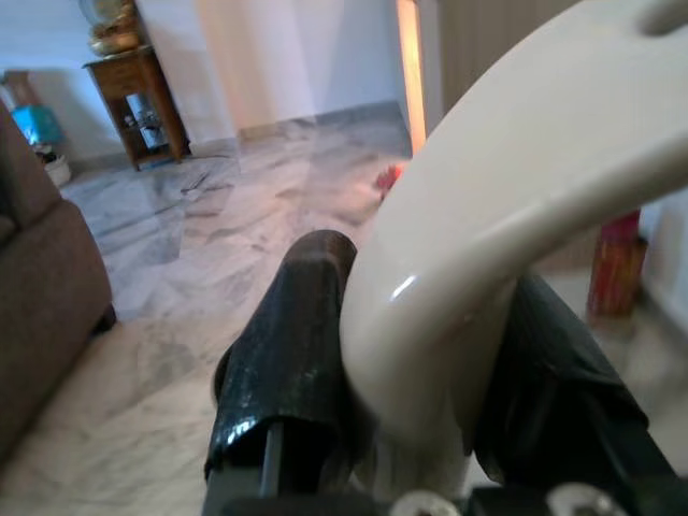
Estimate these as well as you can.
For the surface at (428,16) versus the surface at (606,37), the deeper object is the surface at (428,16).
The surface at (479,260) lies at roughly 6.6 cm from the camera.
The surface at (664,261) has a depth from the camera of 94.4 cm.
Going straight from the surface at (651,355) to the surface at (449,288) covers 110.5 cm.
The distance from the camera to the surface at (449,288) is 6.7 cm.
